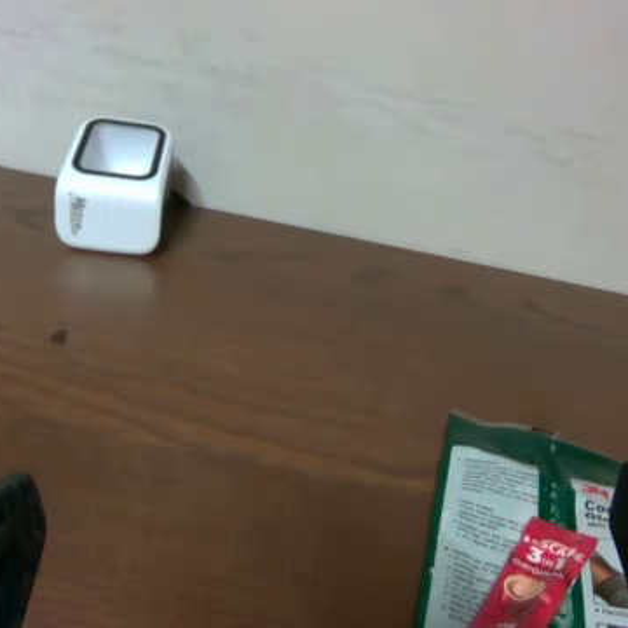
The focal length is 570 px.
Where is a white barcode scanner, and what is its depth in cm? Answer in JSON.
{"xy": [110, 185], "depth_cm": 46.9}
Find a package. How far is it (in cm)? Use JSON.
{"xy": [518, 477], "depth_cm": 32.9}
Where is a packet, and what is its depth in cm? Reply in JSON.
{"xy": [550, 557], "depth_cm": 28.0}
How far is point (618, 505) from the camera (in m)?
0.09
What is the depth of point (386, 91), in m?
0.54
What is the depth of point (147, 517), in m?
0.28
